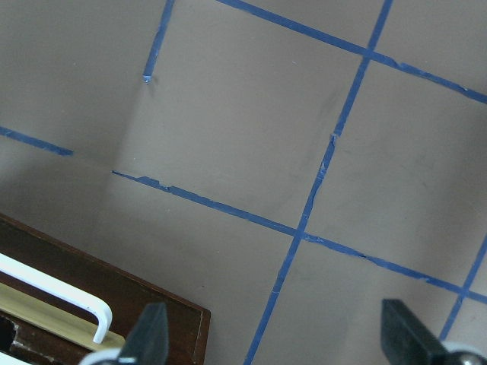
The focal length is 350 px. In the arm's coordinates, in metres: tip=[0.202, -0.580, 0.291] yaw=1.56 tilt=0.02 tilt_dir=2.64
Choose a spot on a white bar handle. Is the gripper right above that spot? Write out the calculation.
White bar handle: pixel (11, 266)
Spot straight below the gripper: (253, 210)
Gap right in the image ≈ -0.206 m
Gap up in the image ≈ -0.017 m
Image right, in the arm's axes = (cos(yaw), sin(yaw)) = (cos(1.56), sin(1.56)) = (0.011, 1.000)
Image up, in the arm's axes = (-sin(yaw), cos(yaw)) = (-1.000, 0.011)
Move = gap right × image right + gap up × image up = -0.206 × (0.011, 1.000) + (-0.017) × (-1.000, 0.011) = (0.015, -0.206) m
Goal = tip + move = (0.202, -0.580) + (0.015, -0.206) = (0.217, -0.786) m
Distance to move = √(0.015² + (-0.206)²) = 0.207 m
Lined up (within 0.02 m)? 0.207 ≥ 0.02, so no
